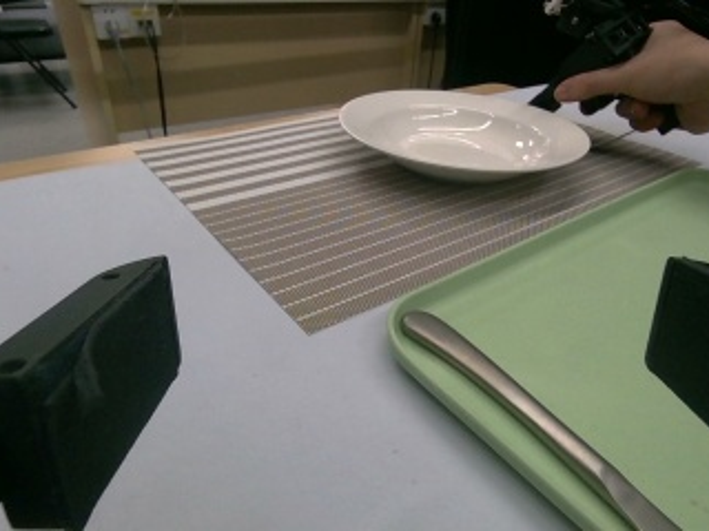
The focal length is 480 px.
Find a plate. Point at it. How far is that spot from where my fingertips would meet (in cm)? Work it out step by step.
Where the fingertips would meet: pixel (403, 274), depth ≈ 11.2 cm
Plate: pixel (461, 133), depth ≈ 47.7 cm
Forward = object depth − fingertip depth = 47.7 − 11.2 = 36.5 cm
Right of the fingertips ≈ 9.0 cm
Down from the fingertips ≈ -13.3 cm
Straight-line distance = √(forward² + right² + down²) = √(36.5² + 9.0² + (-13.3)²) = 39.9 cm
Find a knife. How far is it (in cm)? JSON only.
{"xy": [523, 417], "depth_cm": 18.9}
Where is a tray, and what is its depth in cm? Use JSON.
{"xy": [599, 299], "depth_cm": 26.7}
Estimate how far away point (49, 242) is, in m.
0.29
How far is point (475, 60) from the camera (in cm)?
157.8
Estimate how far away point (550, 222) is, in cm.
34.7
